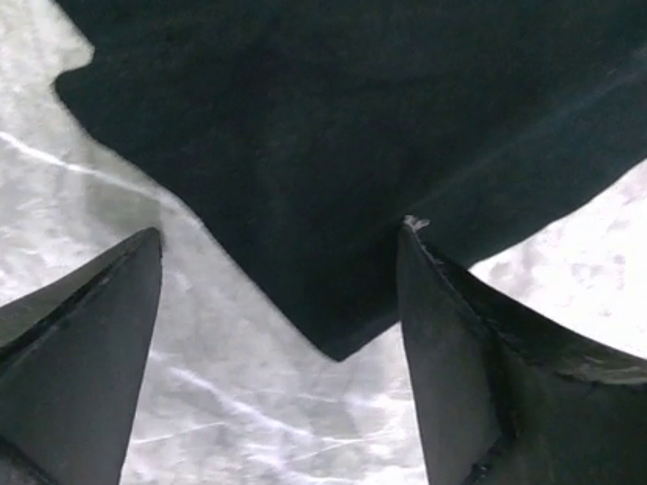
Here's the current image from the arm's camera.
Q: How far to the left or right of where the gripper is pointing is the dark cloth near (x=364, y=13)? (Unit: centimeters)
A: Approximately 1.9 centimeters right.
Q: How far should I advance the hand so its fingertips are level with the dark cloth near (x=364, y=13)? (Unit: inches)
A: 1.0 inches along the approach axis.
